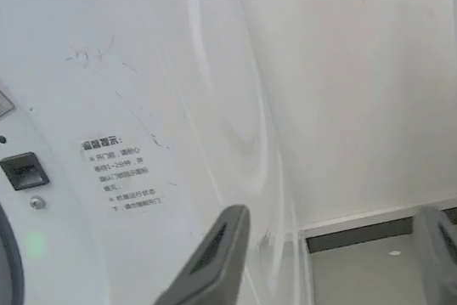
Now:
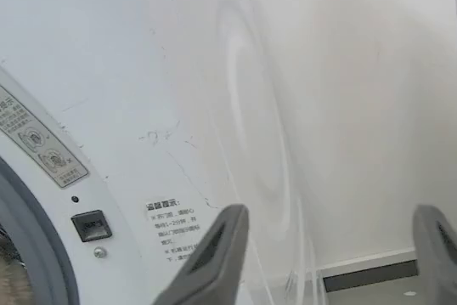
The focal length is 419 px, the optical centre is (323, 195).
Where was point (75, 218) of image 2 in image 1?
[4, 162]
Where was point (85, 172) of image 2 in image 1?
[10, 107]
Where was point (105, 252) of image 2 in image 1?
[43, 202]
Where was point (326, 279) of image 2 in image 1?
[309, 240]
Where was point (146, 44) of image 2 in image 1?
out of view
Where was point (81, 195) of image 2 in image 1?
[9, 135]
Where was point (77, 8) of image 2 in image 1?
out of view
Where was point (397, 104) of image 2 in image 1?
[383, 54]
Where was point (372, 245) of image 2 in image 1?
[356, 205]
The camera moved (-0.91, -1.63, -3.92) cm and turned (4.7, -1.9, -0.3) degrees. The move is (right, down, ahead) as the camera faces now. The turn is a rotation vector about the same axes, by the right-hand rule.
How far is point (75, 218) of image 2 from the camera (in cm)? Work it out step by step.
In image 1: (4, 162)
Lens distortion: too large to triangulate
Estimated depth ≈ 29.9 cm
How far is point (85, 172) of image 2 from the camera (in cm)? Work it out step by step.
In image 1: (10, 107)
Lens distortion: too large to triangulate
Estimated depth ≈ 28.7 cm
